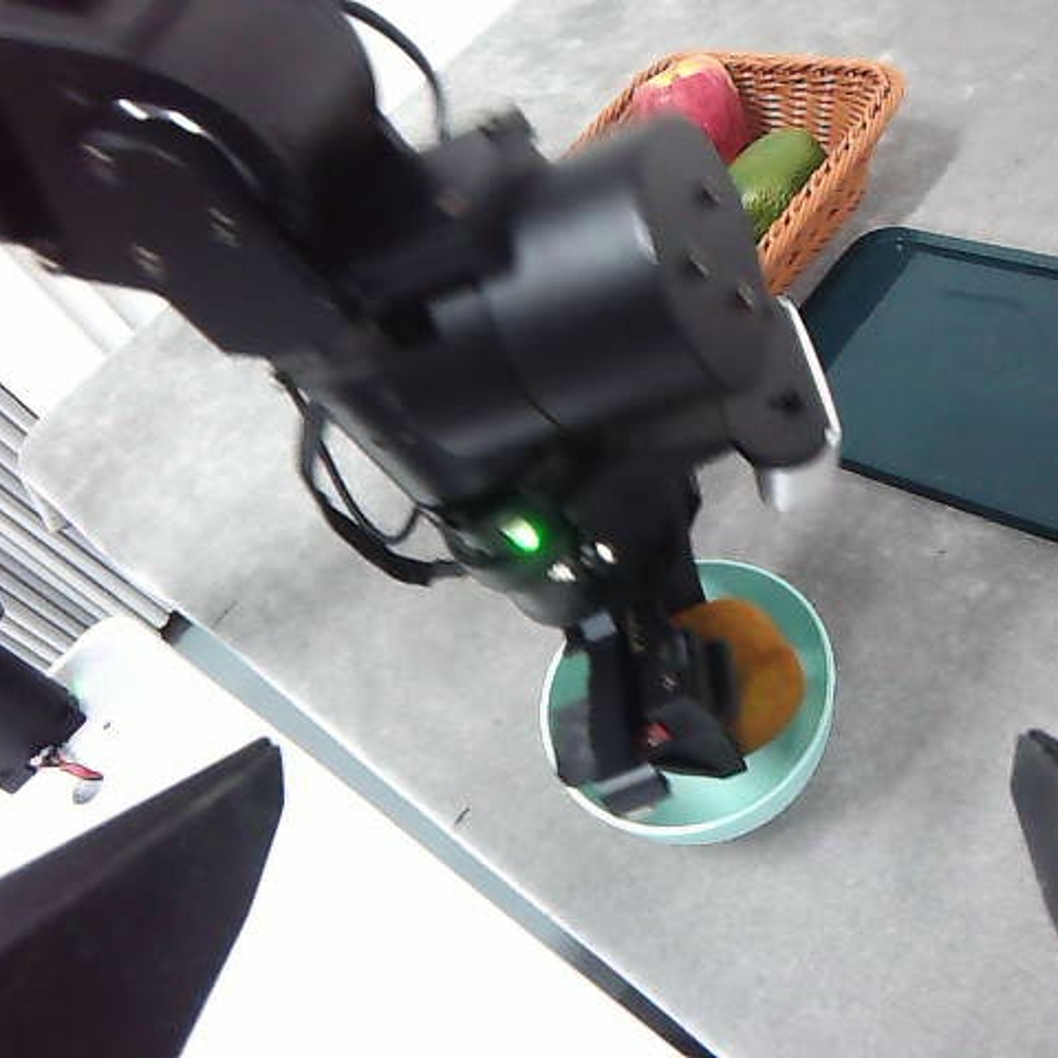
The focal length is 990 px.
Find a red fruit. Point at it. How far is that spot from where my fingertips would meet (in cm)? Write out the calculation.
Where the fingertips would meet: pixel (656, 765), depth: about 12.3 cm
Red fruit: pixel (697, 89), depth: about 60.9 cm
Ahead = object depth - fingertip depth = 60.9 - 12.3 = 48.6 cm
Right of the fingertips: about 2.9 cm
Down from the fingertips: about -29.7 cm
Total distance = sqrt(ahead^2 + right^2 + down^2) = sqrt(48.6^2 + 2.9^2 + (-29.7)^2) = 57.0 cm
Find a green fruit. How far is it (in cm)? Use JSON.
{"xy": [774, 164], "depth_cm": 56.5}
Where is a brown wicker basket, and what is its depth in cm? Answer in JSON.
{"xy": [843, 100], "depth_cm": 59.7}
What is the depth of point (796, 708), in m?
0.36
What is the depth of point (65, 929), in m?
0.08
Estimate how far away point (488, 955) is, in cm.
41.1
